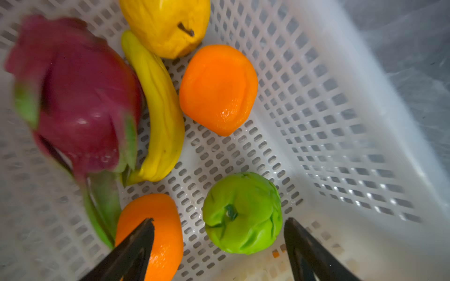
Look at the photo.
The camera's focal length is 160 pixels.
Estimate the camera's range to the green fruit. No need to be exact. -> 131 mm.
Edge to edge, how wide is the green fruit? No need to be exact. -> 70 mm.
